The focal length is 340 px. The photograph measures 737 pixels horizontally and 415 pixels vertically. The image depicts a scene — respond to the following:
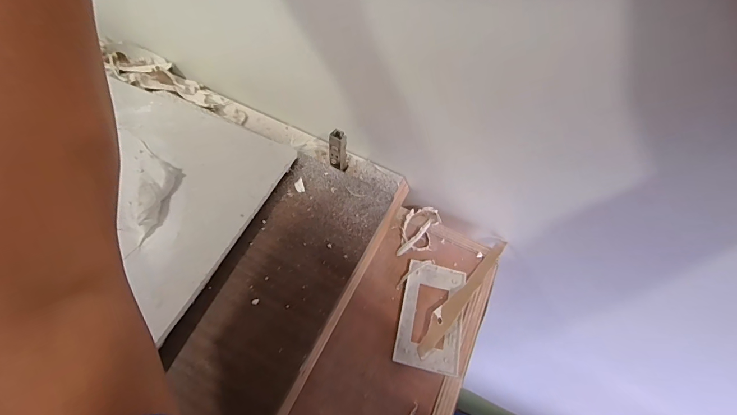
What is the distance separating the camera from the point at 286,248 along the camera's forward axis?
15.02 inches

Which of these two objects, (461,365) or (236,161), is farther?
(236,161)

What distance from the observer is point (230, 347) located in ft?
1.061

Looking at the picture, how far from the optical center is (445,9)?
11.27 inches

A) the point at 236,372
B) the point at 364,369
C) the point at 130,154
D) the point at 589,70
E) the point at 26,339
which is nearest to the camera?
the point at 26,339

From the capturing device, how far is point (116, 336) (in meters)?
0.175

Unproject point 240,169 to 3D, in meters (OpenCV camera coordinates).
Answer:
(-0.156, -0.046, 0.416)

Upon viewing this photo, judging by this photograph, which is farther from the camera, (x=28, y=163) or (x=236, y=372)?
(x=236, y=372)

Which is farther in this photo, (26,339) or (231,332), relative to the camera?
(231,332)

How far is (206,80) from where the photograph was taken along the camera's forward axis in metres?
0.537

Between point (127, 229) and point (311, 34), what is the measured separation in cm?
28.7

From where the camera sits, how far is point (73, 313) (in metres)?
0.169

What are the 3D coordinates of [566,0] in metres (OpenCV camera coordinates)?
(0.143, -0.149, 0.246)

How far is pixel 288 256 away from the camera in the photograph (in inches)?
14.83

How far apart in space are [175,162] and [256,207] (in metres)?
0.119

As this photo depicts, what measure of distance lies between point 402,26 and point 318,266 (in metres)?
0.254

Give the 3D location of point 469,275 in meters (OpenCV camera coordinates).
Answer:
(0.127, 0.085, 0.426)

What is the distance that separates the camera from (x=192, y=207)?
1.255 ft

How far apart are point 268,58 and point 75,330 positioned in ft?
1.265

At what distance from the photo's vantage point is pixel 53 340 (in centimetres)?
15.8

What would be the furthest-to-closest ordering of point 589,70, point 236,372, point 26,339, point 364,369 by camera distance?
1. point 364,369
2. point 236,372
3. point 589,70
4. point 26,339

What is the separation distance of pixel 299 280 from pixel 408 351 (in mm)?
142

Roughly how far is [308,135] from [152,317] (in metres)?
0.298
